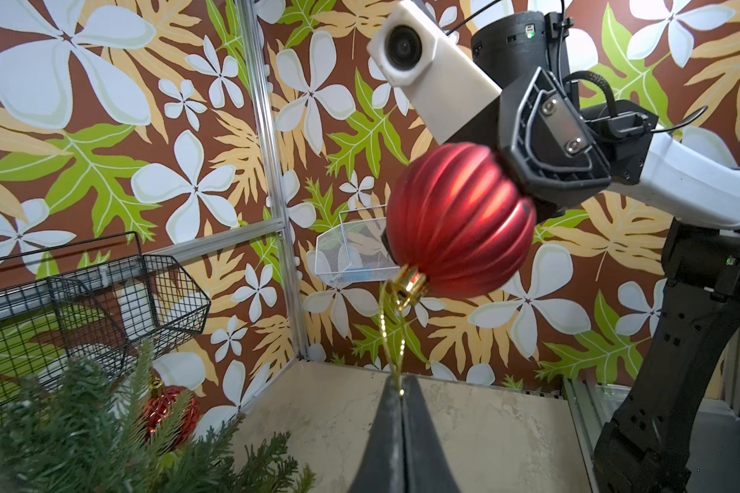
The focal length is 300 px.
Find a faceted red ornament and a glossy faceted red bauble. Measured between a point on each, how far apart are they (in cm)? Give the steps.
Faceted red ornament: pixel (158, 406), depth ≈ 26.5 cm
Glossy faceted red bauble: pixel (462, 218), depth ≈ 9.3 cm
Difference in the image plane ≈ 28.3 cm
Depth difference = 26.5 - 9.3 = 17.2 cm
Total distance = √(difference in the image plane² + depth difference²) = √(28.3² + 17.2²) = 33.1 cm
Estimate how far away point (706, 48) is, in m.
0.49
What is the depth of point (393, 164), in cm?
71.6
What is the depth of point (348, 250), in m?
0.81
